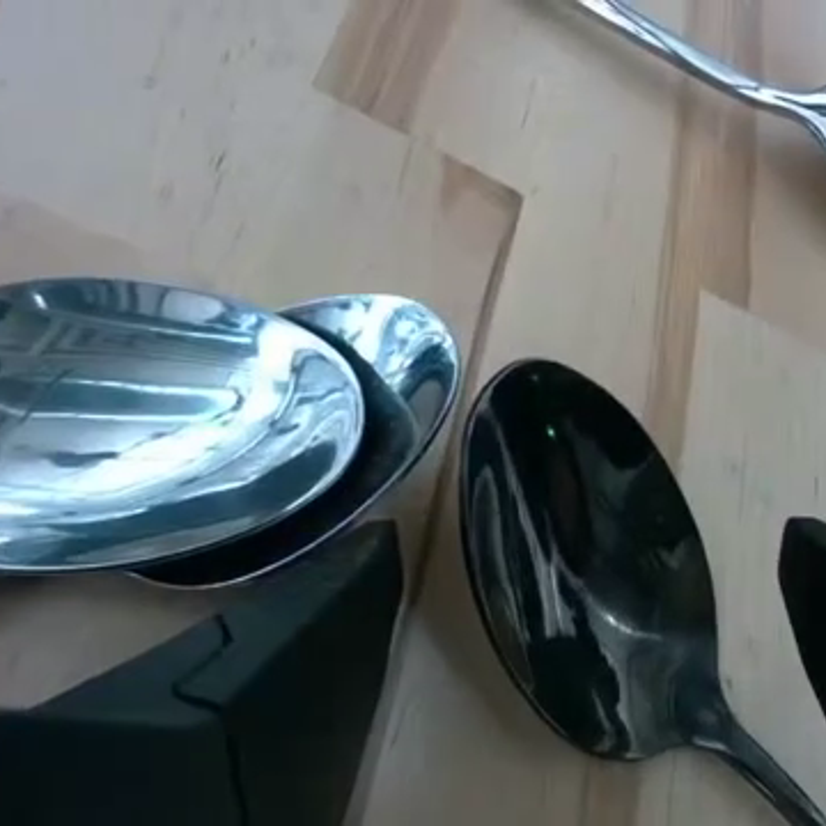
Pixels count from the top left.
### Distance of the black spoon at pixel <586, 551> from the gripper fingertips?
The fingertips are 0.4 centimetres from the black spoon at pixel <586, 551>.

